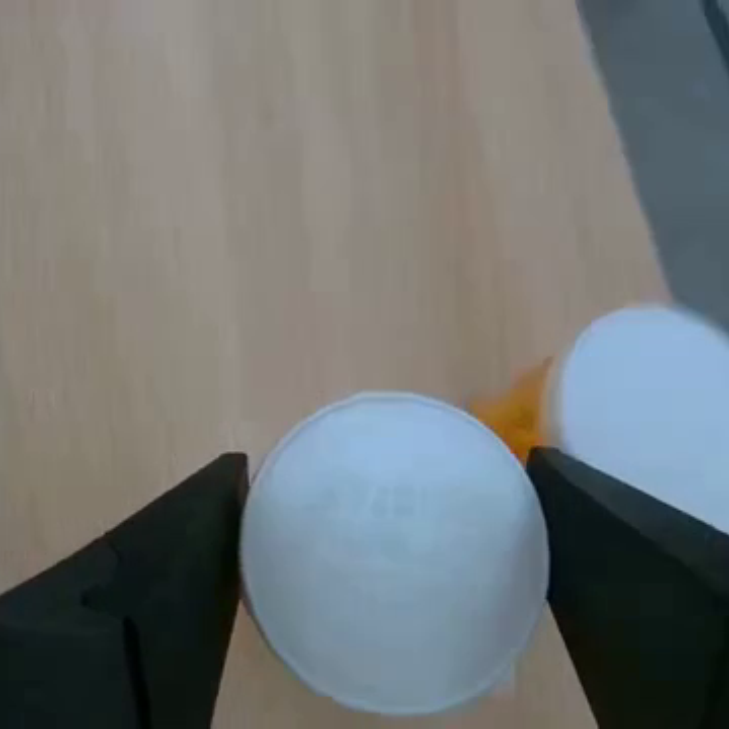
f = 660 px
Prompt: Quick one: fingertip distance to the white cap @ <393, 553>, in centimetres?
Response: 2.4 cm.

